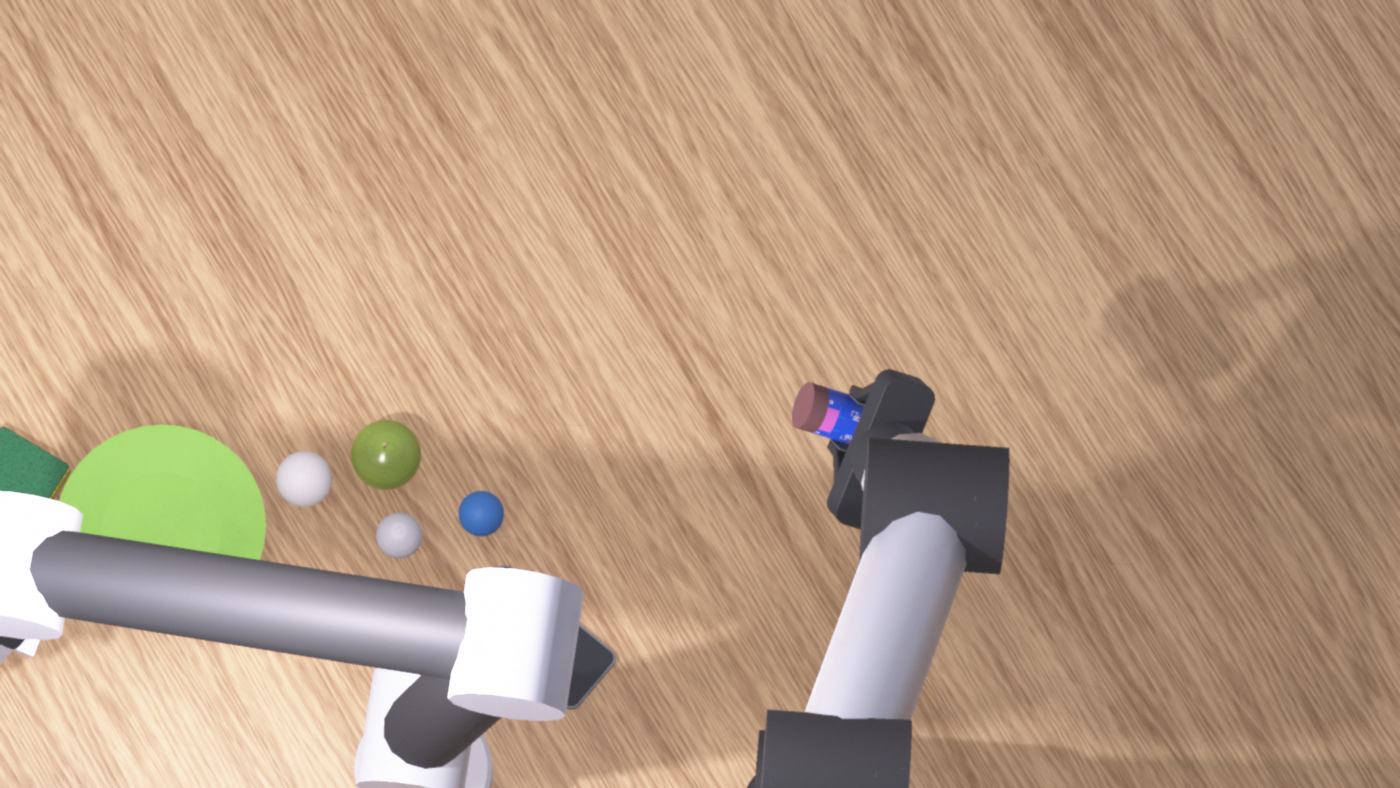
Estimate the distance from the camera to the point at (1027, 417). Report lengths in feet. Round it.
18 feet.
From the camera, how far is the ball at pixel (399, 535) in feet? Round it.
18 feet.
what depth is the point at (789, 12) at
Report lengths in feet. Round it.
19 feet.
